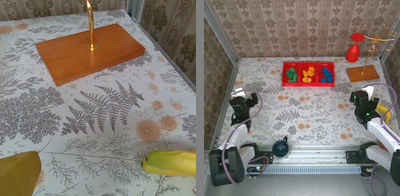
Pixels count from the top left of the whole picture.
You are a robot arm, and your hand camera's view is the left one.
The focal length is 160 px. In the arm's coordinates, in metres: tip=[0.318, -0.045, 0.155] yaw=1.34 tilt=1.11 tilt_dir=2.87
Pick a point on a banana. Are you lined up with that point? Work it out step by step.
Banana: at (171, 162)
Where the gripper would land if it went straight down: (109, 193)
Gap right in the picture ≈ 0.069 m
Gap up in the picture ≈ 0.024 m
Picture right, in the arm's axes = (cos(yaw), sin(yaw)) = (cos(1.34), sin(1.34)) = (0.229, 0.973)
Picture up, in the arm's axes = (-sin(yaw), cos(yaw)) = (-0.973, 0.229)
Move = gap right · picture right + gap up · picture up = 0.069 · (0.229, 0.973) + 0.024 · (-0.973, 0.229) = (-0.008, 0.073) m
Goal = tip + move = (0.318, -0.045) + (-0.008, 0.073) = (0.310, 0.028) m
Distance to move = √((-0.008)² + 0.073²) = 0.073 m
Lined up (within 0.02 m)? 0.073 ≥ 0.02, so no
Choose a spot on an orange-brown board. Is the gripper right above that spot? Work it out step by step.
Orange-brown board: at (87, 53)
Where the gripper would land if it went straight down: (109, 193)
Gap right in the picture ≈ -0.051 m
Gap up in the picture ≈ 0.254 m
Picture right, in the arm's axes = (cos(yaw), sin(yaw)) = (cos(1.34), sin(1.34)) = (0.229, 0.973)
Picture up, in the arm's axes = (-sin(yaw), cos(yaw)) = (-0.973, 0.229)
Move = gap right · picture right + gap up · picture up = -0.051 · (0.229, 0.973) + 0.254 · (-0.973, 0.229) = (-0.259, 0.009) m
Goal = tip + move = (0.318, -0.045) + (-0.259, 0.009) = (0.059, -0.036) m
Distance to move = √((-0.259)² + 0.009²) = 0.259 m
Lined up (within 0.02 m)? 0.259 ≥ 0.02, so no
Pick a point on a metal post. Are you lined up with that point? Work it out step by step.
Metal post: at (91, 29)
Where the gripper would land if it went straight down: (109, 193)
Gap right in the picture ≈ -0.044 m
Gap up in the picture ≈ 0.274 m
Picture right, in the arm's axes = (cos(yaw), sin(yaw)) = (cos(1.34), sin(1.34)) = (0.229, 0.973)
Picture up, in the arm's axes = (-sin(yaw), cos(yaw)) = (-0.973, 0.229)
Move = gap right · picture right + gap up · picture up = -0.044 · (0.229, 0.973) + 0.274 · (-0.973, 0.229) = (-0.277, 0.020) m
Goal = tip + move = (0.318, -0.045) + (-0.277, 0.020) = (0.041, -0.025) m
Distance to move = √((-0.277)² + 0.020²) = 0.278 m
Lined up (within 0.02 m)? 0.278 ≥ 0.02, so no
